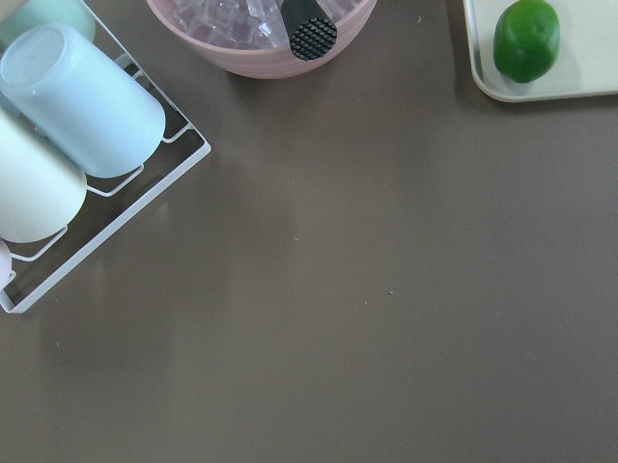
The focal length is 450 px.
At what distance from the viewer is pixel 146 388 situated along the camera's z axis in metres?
0.37

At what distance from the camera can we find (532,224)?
36.3 cm

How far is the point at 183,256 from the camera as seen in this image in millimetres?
388

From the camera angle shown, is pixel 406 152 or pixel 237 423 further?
pixel 406 152

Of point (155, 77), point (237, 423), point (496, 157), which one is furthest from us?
point (155, 77)

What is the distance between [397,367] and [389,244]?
9.8cm

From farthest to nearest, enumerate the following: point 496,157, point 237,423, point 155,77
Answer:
point 155,77
point 496,157
point 237,423

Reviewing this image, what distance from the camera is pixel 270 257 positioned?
37.9 centimetres

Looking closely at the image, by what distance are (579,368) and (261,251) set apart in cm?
26.3

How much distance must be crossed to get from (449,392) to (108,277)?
0.30 m

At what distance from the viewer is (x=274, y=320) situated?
36.8 cm

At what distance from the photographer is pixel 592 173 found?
0.37 m

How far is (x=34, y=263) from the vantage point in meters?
0.40

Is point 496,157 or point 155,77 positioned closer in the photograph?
point 496,157

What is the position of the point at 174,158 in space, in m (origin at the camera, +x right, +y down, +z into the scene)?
(-0.121, -0.068, 0.403)

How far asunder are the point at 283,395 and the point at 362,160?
206mm

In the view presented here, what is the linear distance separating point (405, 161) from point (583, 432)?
247mm

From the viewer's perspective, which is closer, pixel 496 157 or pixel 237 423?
pixel 237 423

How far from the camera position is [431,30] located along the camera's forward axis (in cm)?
40.7

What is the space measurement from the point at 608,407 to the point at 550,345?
58 mm

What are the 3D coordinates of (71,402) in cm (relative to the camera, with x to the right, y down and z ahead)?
(-19.7, 14.0, 37.1)

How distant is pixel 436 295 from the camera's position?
35.9cm

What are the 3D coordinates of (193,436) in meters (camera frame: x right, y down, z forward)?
(-0.092, 0.160, 0.355)
